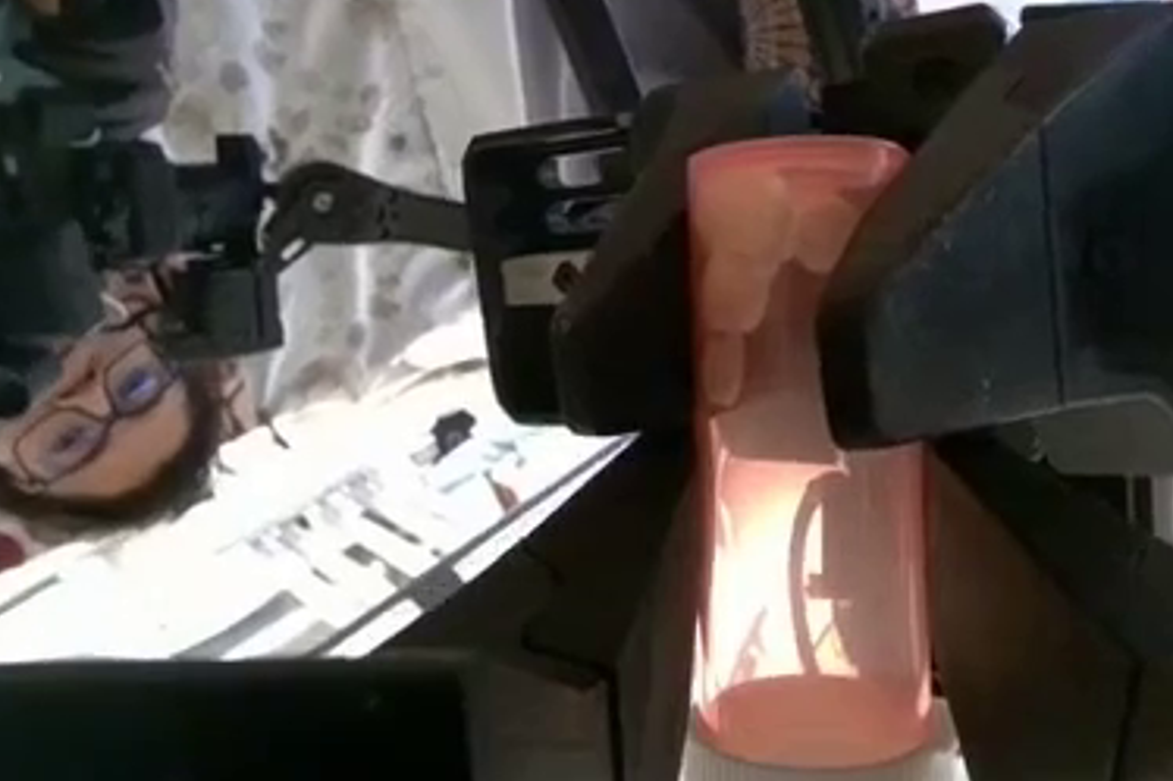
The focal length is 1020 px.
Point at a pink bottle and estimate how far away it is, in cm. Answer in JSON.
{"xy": [810, 638], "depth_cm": 9.2}
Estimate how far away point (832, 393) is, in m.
0.084
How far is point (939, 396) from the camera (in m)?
0.091
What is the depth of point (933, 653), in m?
0.095
